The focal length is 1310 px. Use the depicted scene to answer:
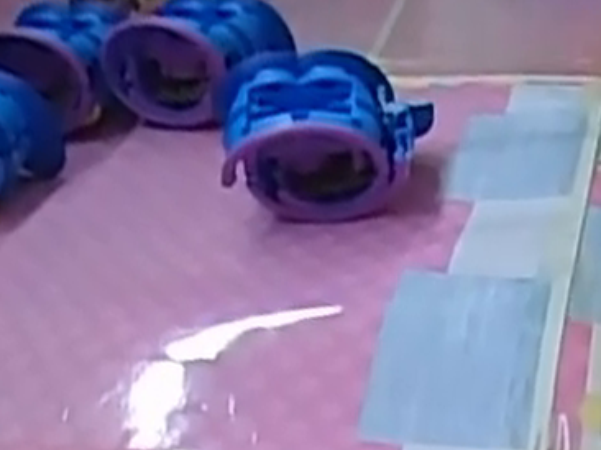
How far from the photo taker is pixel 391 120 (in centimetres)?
67.0

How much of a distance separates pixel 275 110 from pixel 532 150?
0.483ft

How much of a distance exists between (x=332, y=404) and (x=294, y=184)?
0.579 feet

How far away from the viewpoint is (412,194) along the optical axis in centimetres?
66.7

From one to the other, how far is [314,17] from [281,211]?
40.2cm

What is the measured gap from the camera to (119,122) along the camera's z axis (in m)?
0.796

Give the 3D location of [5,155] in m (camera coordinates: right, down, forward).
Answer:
(-0.156, -0.036, 0.715)

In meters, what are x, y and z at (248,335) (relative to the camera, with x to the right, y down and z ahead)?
(-0.022, 0.048, 0.572)

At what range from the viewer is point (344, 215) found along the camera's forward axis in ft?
2.173

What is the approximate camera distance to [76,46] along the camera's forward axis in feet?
2.521

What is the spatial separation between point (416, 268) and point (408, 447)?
110 millimetres

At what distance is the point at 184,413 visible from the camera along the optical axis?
0.550m

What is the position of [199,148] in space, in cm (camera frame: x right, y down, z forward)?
(-5.6, -4.2, 74.7)

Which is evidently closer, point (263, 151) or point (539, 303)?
point (539, 303)

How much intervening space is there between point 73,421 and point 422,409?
148mm

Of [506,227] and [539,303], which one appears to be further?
[506,227]

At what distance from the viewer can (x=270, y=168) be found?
0.663 metres

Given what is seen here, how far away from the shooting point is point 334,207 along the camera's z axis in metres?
0.666

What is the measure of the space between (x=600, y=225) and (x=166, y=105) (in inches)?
11.22

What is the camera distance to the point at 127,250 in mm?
658
